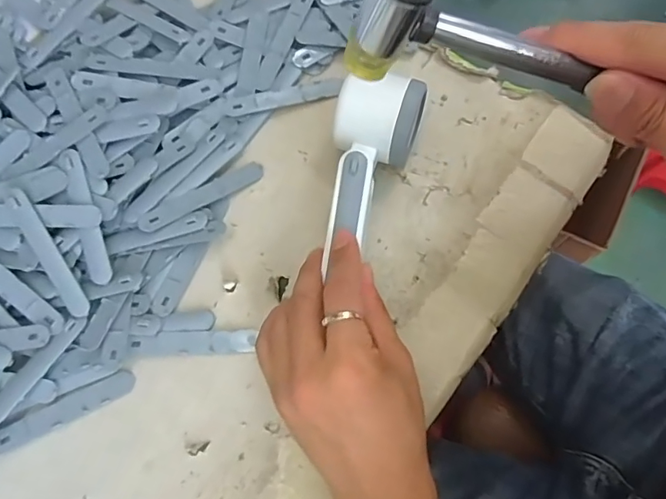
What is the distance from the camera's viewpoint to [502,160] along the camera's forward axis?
36.3 cm

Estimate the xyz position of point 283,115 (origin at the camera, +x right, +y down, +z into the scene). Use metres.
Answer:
(-0.038, -0.103, 0.382)

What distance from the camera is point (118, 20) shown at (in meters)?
0.39

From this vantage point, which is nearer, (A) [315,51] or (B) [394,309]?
(B) [394,309]

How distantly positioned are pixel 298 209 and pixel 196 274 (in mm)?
86

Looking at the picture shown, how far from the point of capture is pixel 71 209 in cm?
33.0

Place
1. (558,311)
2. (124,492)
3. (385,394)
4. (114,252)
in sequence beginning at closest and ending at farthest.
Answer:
(385,394)
(124,492)
(114,252)
(558,311)

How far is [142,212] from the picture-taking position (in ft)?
1.13

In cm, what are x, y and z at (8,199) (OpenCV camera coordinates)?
(-21.2, -3.2, 32.6)

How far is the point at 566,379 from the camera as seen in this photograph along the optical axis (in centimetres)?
48.5

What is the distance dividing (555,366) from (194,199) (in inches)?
15.36

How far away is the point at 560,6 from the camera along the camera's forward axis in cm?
40.3

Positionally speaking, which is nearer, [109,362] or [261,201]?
[109,362]

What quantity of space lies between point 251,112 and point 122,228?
12.6cm

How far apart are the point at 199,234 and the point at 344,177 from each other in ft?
0.35

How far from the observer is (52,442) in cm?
31.3

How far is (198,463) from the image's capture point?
30.9 centimetres

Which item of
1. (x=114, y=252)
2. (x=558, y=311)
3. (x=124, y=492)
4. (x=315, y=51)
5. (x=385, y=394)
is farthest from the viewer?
(x=558, y=311)

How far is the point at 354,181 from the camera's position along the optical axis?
31.7cm

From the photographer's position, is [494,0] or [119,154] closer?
[119,154]

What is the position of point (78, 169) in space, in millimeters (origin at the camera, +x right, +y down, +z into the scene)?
(-173, -55, 340)

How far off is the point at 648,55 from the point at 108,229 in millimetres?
332

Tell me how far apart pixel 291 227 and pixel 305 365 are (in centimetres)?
12.6
